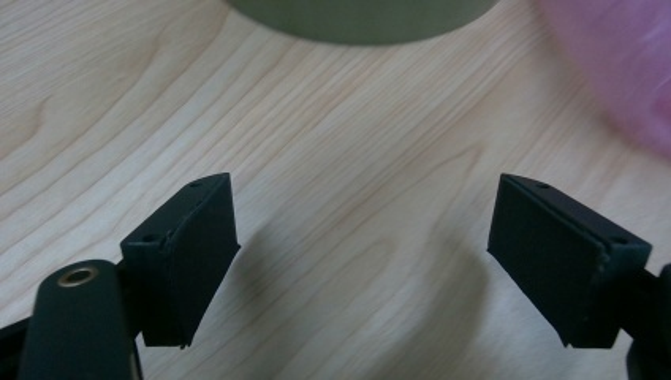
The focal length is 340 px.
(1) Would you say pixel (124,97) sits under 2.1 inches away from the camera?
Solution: no
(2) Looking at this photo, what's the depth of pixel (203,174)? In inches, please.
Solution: 4.6 inches
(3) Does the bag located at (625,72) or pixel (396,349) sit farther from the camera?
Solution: the bag located at (625,72)
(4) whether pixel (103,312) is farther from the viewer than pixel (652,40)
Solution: no
